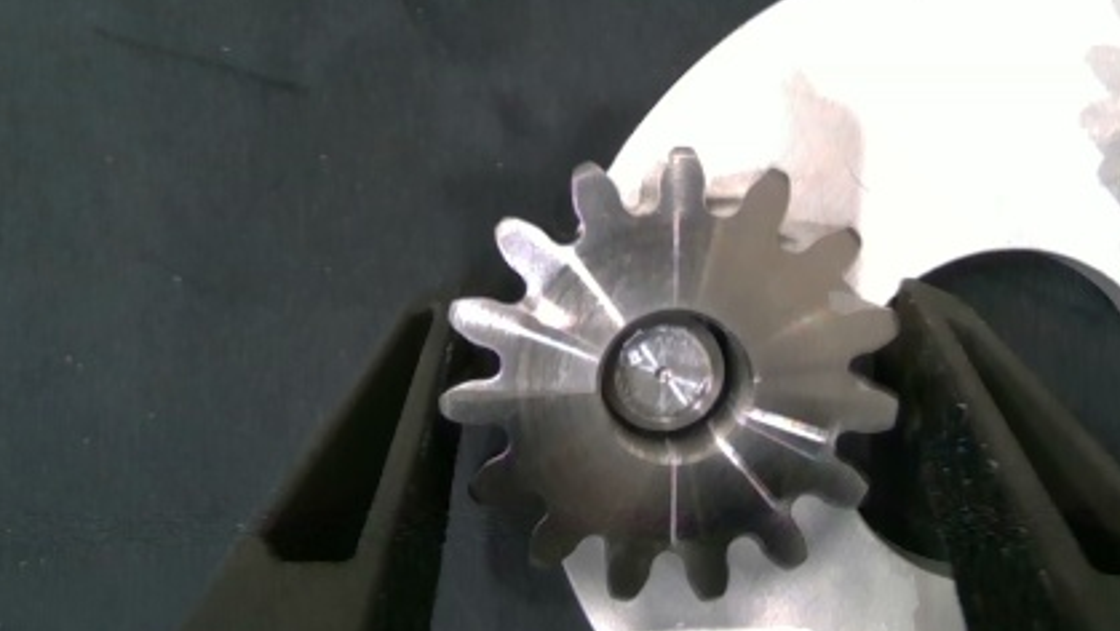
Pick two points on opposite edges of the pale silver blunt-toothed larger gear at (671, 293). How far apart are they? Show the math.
True size ≈ 4.7 cm
Endpoints: (664, 550), (675, 149)
Size in the image = sqrt((675 - 664)^2 + (550 - 149)^2) = 401 px
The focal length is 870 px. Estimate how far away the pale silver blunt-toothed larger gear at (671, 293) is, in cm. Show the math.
Depth = focal length * true size / size in the image = 870 * 4.7 / 401 = 10.2 cm
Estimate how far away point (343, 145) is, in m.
0.128
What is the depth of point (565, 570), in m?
0.135
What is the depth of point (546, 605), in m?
0.138
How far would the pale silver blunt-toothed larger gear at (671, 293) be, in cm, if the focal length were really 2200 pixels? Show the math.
Depth = focal length * true size / size in the image = 2200 * 4.7 / 401 = 25.8 cm
